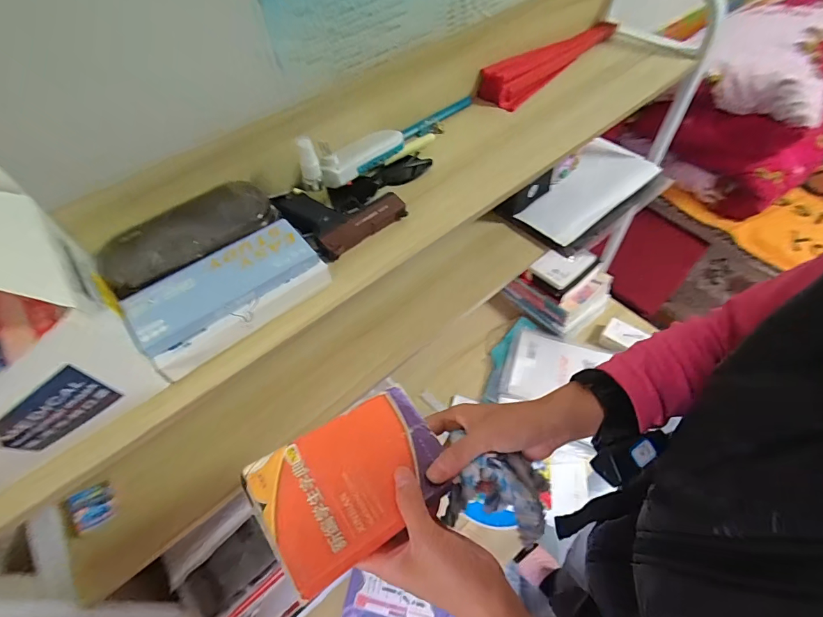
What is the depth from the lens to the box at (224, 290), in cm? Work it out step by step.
Edge pixels: (140, 346), (306, 242)
Physical span across the line of sight ≈ 19.5 cm
Span in pixels = √((306 − 140)² + (346 − 242)²) = 196 px
Focal length ≈ 410 px
Distance = focal length × physical span ÷ span in pixels = 410 × 19.5 ÷ 196 = 40.8 cm
